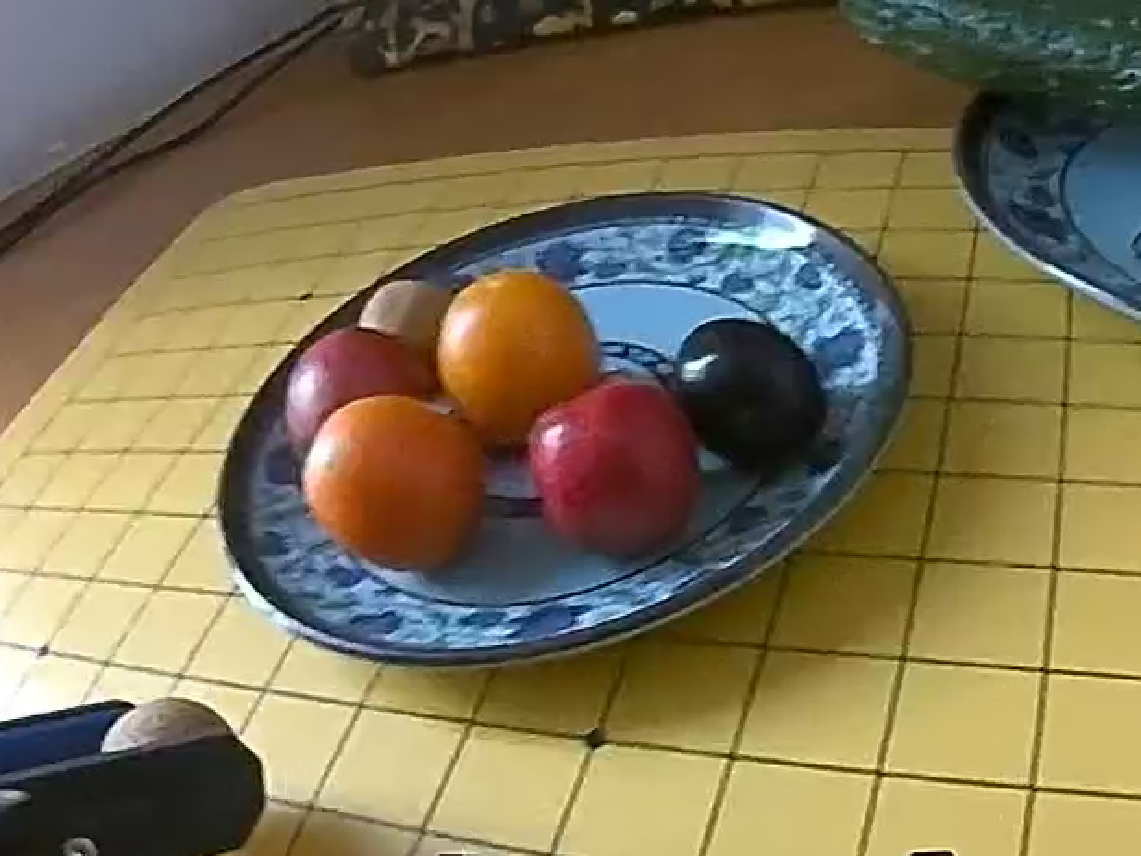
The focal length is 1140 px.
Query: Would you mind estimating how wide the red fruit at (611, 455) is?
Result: My estimate is 2.9 centimeters.
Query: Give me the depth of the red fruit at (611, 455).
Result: Looks like 18.9 centimeters.
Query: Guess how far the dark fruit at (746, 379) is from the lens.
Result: Depth: 20.0 centimeters.
